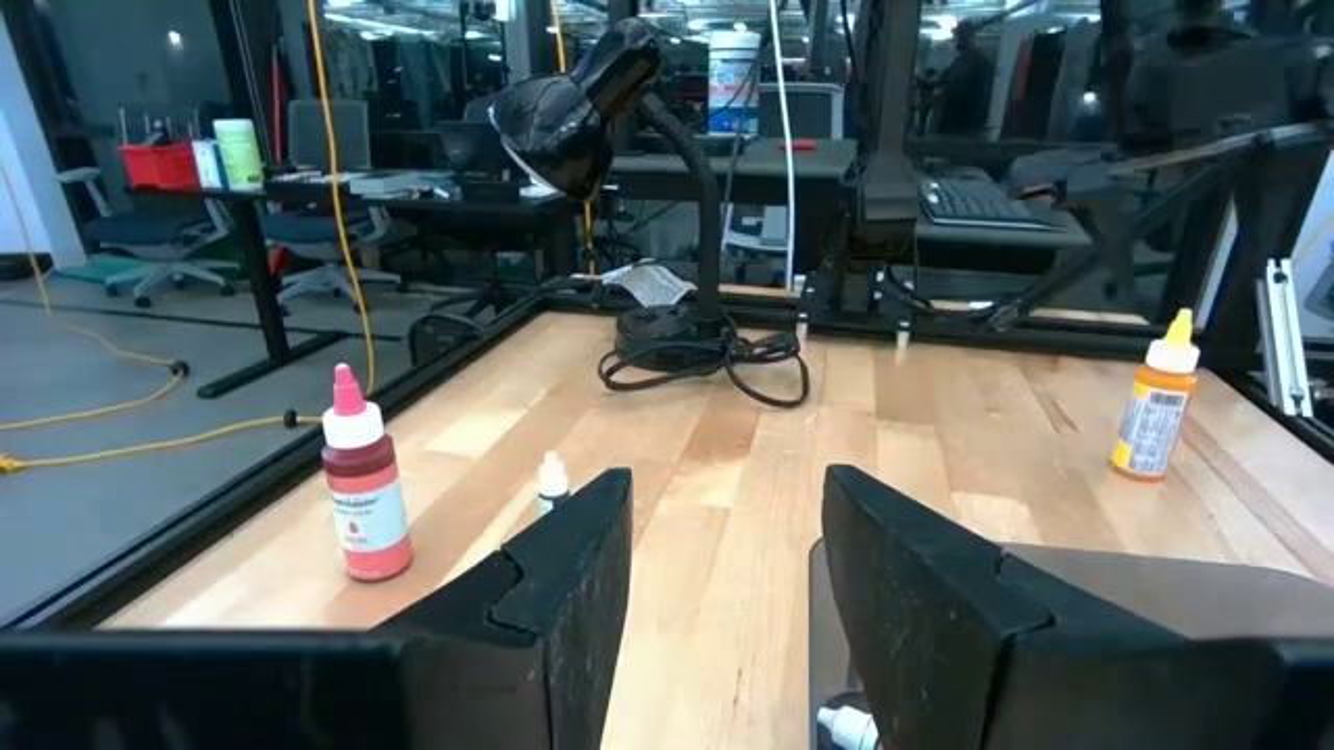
the small bottle seen at x=359, y=465 max extent (metres) = 0.118
Distance (the black lamp seen at x=553, y=113, the small bottle seen at x=359, y=465) (metres) = 0.397
viewer distance to the small bottle seen at x=359, y=465 (metres) = 0.340
depth to the black lamp (metres) = 0.610
